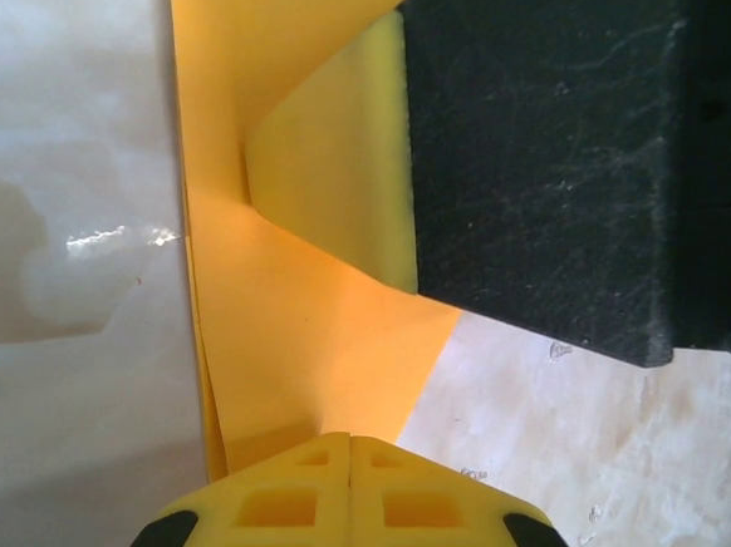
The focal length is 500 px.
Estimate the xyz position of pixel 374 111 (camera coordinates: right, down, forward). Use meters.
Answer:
(0.001, -0.019, 0.058)

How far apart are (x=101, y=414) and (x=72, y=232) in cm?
2.9

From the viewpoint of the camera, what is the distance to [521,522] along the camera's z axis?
6.1 centimetres

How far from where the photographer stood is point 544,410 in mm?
159

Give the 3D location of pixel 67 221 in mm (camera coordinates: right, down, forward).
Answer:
(-45, -8, 72)

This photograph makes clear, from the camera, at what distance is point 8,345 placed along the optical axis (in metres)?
0.068

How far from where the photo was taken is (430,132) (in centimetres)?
5.6

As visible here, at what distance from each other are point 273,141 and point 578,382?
0.141 m

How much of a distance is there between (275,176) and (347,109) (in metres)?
0.024

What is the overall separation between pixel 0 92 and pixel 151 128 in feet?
0.067

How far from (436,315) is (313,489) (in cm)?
6.4

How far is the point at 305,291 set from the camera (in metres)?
0.100

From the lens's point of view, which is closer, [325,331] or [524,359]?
[325,331]

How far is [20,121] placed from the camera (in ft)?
0.223

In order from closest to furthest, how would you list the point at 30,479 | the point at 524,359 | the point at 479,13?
the point at 479,13, the point at 30,479, the point at 524,359

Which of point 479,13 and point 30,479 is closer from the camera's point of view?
point 479,13

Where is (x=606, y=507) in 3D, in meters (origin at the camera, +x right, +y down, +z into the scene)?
(0.092, 0.090, 0.191)

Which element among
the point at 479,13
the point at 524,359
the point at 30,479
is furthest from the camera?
the point at 524,359

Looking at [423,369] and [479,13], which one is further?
[423,369]

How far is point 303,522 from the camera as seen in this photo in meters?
0.072

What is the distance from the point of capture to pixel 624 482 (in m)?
0.200

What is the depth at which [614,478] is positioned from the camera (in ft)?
0.637

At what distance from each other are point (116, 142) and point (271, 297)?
38 millimetres
